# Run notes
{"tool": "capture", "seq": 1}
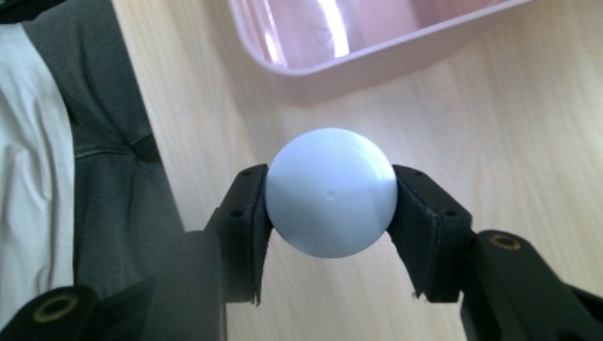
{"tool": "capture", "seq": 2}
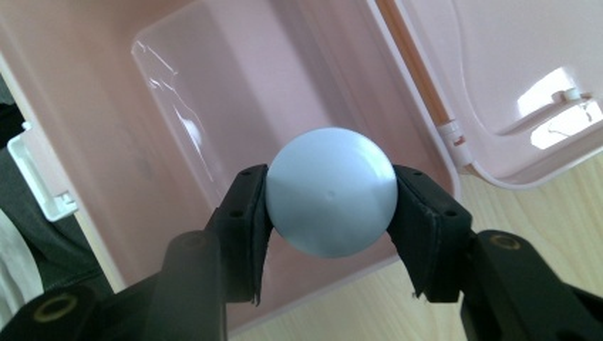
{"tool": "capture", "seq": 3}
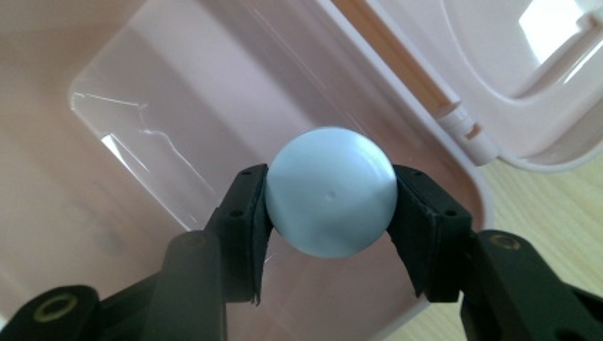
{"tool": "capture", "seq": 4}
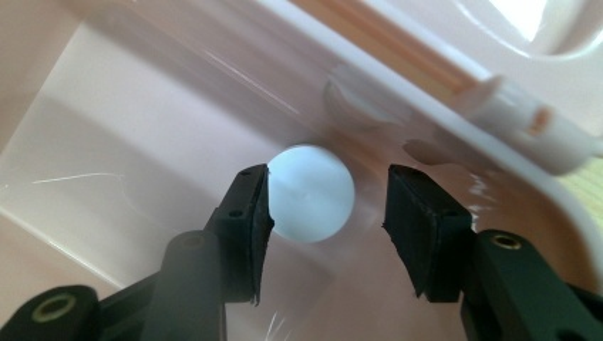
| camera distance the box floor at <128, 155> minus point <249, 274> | 10.5cm. |
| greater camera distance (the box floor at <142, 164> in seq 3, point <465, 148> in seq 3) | The box floor at <142, 164> in seq 3. |
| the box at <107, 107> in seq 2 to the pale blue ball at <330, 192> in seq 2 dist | 17.1cm. |
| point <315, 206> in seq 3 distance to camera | 8.9cm. |
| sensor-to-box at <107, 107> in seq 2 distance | 19.1cm. |
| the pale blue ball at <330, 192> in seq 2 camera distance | 8.8cm. |
